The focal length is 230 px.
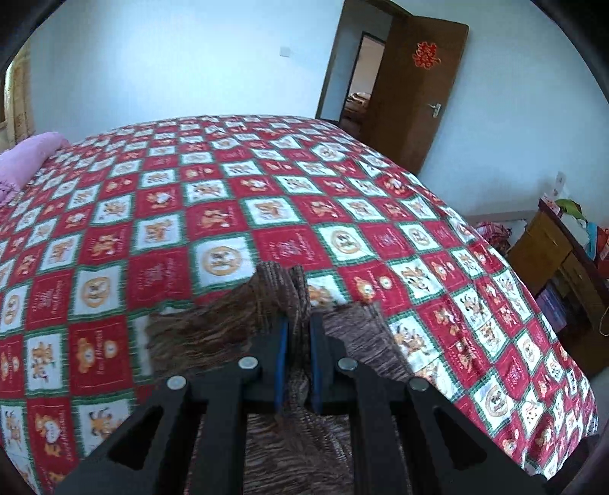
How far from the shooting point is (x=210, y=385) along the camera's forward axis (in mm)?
64

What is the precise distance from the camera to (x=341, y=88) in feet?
10.416

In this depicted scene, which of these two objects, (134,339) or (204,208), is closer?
(134,339)

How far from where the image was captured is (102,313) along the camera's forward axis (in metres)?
0.208

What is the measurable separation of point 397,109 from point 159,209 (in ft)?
8.397

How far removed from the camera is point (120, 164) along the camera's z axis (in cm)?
44.9

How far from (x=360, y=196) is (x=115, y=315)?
51.3 cm

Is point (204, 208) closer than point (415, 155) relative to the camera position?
Yes

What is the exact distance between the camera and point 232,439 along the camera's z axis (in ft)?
0.143

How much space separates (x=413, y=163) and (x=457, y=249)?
78.30 inches

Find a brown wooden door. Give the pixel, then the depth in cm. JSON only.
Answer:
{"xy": [421, 88], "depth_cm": 157.3}

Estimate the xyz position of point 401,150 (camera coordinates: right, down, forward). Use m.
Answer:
(1.090, -1.137, 2.076)

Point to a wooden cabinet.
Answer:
[552, 263]

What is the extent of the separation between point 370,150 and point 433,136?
1.508 meters

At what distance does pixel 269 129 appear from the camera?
2.532 ft

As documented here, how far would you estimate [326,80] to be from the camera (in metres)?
1.707

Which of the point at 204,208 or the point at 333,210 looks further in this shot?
the point at 333,210

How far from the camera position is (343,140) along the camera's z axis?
2.697ft

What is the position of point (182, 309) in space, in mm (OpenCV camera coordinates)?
(-131, 57, 238)
